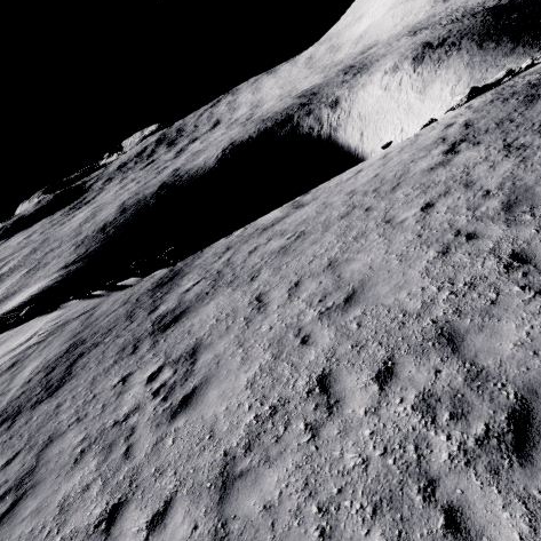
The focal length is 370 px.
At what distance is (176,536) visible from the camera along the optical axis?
15.7 ft

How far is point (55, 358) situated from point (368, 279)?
11.7m

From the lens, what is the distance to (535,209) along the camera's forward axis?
7.60 m

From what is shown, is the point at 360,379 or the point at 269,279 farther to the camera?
the point at 269,279

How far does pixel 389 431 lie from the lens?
188 inches

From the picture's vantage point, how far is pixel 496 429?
13.8ft

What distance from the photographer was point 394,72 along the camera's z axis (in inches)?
3200

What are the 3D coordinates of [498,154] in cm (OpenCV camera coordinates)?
(631, -314, 1062)

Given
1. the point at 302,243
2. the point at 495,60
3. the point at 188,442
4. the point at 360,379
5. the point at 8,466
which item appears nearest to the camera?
the point at 360,379

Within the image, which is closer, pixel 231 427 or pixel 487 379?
pixel 487 379

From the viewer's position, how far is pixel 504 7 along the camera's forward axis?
258ft

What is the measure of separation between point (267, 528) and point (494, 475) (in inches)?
108

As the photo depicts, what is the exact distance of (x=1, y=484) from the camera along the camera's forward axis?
25.6 ft

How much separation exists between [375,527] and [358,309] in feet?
13.7

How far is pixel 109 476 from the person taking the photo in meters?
6.46

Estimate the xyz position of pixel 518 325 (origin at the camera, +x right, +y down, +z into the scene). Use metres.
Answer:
(3.63, 0.83, 5.36)

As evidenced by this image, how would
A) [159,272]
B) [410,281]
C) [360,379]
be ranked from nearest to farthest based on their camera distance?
1. [360,379]
2. [410,281]
3. [159,272]

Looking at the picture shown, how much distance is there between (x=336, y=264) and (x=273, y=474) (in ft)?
18.5

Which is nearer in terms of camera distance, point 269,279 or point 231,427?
point 231,427

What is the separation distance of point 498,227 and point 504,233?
345 millimetres

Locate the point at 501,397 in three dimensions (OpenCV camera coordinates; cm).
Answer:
(291, 162, 452)

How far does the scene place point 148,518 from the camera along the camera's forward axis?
5270 mm

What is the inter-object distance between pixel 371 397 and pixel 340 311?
2.47 meters
